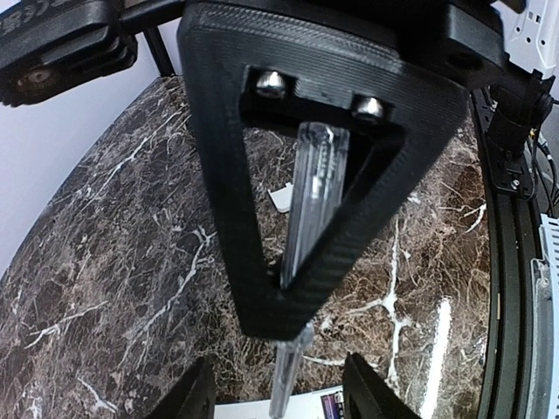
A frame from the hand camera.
> Find how much deeper the spot at (141, 251) is than the spot at (106, 72) in this image. Report lengths in centimeters.
~28.4 cm
> Find how much deeper the spot at (78, 172) is than the spot at (321, 383) in this image. Report lengths in centimeters.
~26.2 cm
